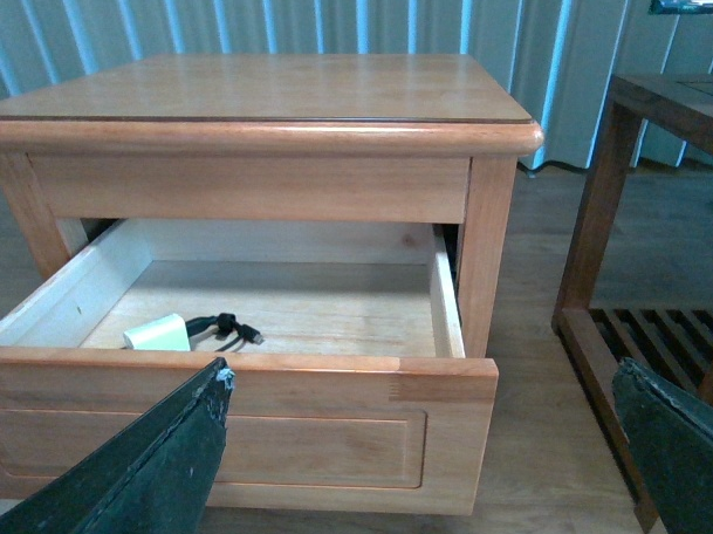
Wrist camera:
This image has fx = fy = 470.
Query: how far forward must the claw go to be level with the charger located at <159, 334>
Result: 0.24 meters.
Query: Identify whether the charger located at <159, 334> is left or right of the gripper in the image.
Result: Left.
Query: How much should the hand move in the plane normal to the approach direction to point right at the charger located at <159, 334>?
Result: Left by 0.19 meters / down by 0.18 meters.
